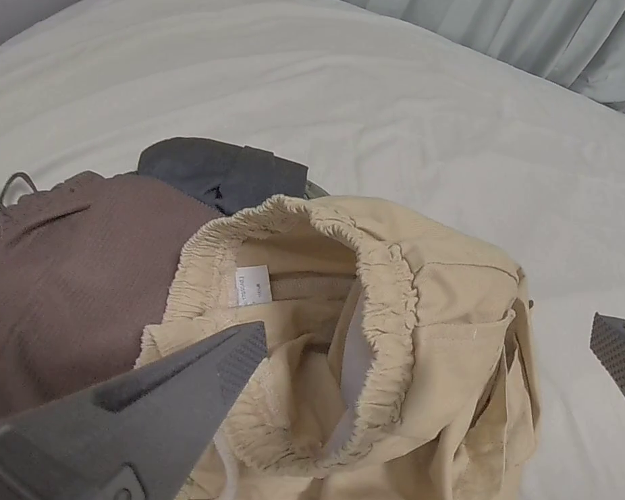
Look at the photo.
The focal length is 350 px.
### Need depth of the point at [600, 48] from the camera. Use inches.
approximately 35.5 in

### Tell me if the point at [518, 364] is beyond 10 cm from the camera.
yep

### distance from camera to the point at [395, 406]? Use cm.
approximately 13.4 cm

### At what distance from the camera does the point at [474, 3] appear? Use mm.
approximately 858 mm

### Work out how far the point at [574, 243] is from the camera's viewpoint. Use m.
approximately 0.414 m

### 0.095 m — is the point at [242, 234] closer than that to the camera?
nope

